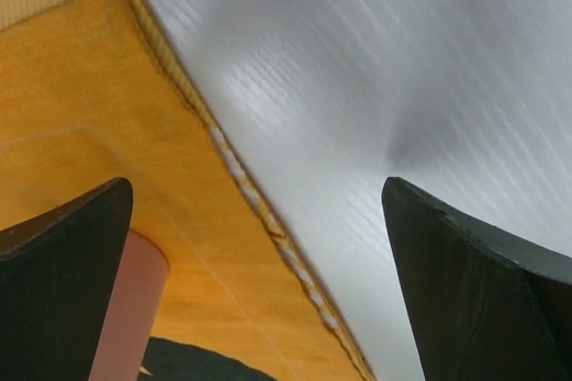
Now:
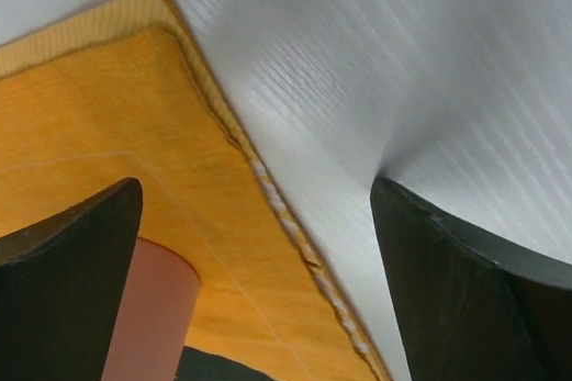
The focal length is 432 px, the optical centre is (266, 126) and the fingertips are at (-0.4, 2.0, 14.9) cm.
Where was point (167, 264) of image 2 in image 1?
[132, 245]
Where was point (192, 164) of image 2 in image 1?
[151, 134]
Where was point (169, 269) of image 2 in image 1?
[134, 250]
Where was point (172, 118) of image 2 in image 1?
[128, 84]
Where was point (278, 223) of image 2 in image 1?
[239, 191]
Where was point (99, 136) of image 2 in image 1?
[57, 110]
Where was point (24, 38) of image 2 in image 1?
out of view
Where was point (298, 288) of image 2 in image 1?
[263, 262]
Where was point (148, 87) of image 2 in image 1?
[102, 52]
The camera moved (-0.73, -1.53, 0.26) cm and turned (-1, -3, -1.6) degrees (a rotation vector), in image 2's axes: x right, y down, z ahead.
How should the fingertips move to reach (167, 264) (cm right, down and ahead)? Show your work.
In image 1: (132, 245)
Lens distortion: small
Corrected for the turn = (132, 245) rotated by (1, 3, 1.6) degrees = (154, 232)
Shift in y = 232 − 264 = -32 px
Pixels from centre = 232 − 126 = 106 px
Depth = (focal length × move down − pixels from centre × move ahead) ÷ shift = (432 × (-1.53) − 106 × 0.26) ÷ (-32) = (-660.96 − 27.56) ÷ (-32) = -688.52 ÷ (-32) = 21.5 cm
Right of the camera = (x − centre x) × depth ÷ focal length = (167 − 266) × 21.5 ÷ 432 = -4.9 cm
Down from the camera = (y − centre y) × depth ÷ focal length = (264 − 126) × 21.5 ÷ 432 = 6.9 cm
From the fingertips = (right, down, depth) − fingertips = (-4.9, 6.9, 21.5) − (-0.4, 2.0, 14.9) = (-4.5, 4.9, 6.6) cm
Between the fingers? no
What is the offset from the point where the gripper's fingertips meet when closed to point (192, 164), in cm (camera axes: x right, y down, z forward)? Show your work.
In image 1: (151, 134)
Lens distortion: small
Corrected for the turn = (151, 134) rotated by (1, 3, 1.6) degrees = (175, 124)
Shift in y = 124 − 164 = -40 px
Pixels from centre = 124 − 126 = -2 px
Depth = (focal length × move down − pixels from centre × move ahead) ÷ shift = (432 × (-1.53) − (-2) × 0.26) ÷ (-40) = (-660.96 − (-0.52)) ÷ (-40) = -660.44 ÷ (-40) = 16.5 cm
Right of the camera = (x − centre x) × depth ÷ focal length = (192 − 266) × 16.5 ÷ 432 = -2.8 cm
Down from the camera = (y − centre y) × depth ÷ focal length = (164 − 126) × 16.5 ÷ 432 = 1.5 cm
From the fingertips = (right, down, depth) − fingertips = (-2.8, 1.5, 16.5) − (-0.4, 2.0, 14.9) = (-2.4, -0.5, 1.6) cm
Between the fingers? maybe
